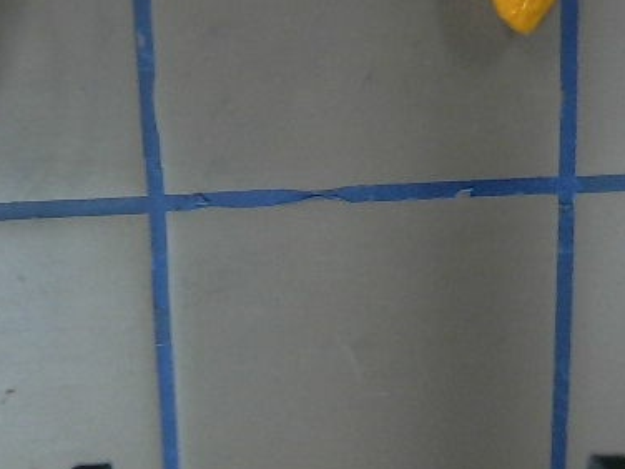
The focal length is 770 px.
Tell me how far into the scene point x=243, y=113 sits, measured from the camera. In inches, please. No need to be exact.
17 inches.
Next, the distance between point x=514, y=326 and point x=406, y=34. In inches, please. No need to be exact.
7 inches.
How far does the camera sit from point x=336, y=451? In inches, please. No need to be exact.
19 inches.
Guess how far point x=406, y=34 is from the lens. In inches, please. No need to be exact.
17 inches.
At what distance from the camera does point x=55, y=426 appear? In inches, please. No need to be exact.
18 inches.
